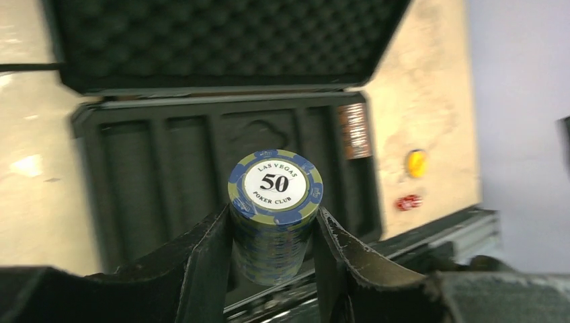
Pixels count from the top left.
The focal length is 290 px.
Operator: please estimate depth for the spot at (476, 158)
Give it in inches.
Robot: 26.0 in
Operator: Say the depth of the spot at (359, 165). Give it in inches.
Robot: 16.0 in
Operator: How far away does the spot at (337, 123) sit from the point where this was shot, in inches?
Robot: 14.4 in
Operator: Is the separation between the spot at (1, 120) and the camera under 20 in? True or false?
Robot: True
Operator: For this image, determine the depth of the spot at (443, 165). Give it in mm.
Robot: 585 mm
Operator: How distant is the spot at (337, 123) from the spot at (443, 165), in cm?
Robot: 33.9 cm
